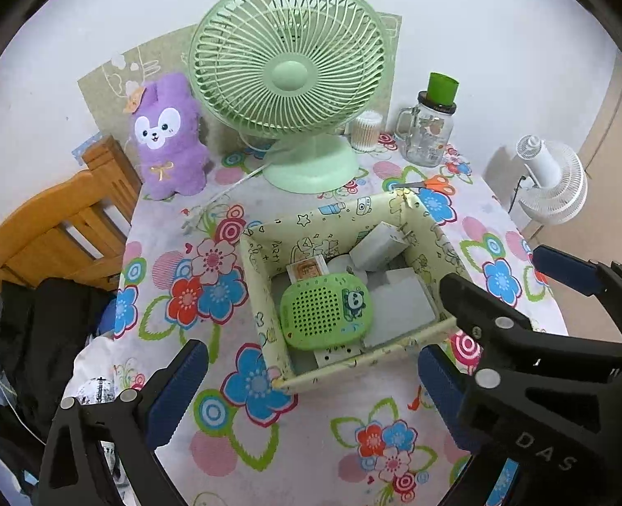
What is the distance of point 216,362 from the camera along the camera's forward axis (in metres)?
0.265

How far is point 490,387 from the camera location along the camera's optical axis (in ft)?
0.147

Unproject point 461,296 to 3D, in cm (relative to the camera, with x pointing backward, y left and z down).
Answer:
(-9.4, -6.5, 1.8)

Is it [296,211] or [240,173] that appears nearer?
[296,211]

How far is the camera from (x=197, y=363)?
0.095m

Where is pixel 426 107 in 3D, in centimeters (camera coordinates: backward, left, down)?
(-35.3, -19.8, -25.6)

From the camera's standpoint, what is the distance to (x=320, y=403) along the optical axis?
0.787ft

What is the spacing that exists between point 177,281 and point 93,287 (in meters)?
0.626

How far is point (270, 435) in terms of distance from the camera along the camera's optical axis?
219mm

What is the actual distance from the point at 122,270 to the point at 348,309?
36.8 cm

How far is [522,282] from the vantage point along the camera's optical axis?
0.308 m

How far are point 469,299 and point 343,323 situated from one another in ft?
0.504

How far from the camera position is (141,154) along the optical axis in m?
0.342

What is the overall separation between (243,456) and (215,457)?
34mm

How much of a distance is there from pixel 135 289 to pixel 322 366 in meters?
0.302

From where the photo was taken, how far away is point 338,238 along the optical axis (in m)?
0.289

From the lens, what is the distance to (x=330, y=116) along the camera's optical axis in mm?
264

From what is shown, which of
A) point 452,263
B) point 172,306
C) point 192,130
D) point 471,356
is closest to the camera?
point 452,263

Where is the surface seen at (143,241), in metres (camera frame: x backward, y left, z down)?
(-0.369, 0.290, -0.025)

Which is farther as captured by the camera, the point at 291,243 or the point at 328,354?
the point at 291,243

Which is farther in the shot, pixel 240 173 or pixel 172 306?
pixel 240 173

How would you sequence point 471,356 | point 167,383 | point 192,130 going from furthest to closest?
point 192,130 → point 471,356 → point 167,383

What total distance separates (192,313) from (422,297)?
27.7 centimetres
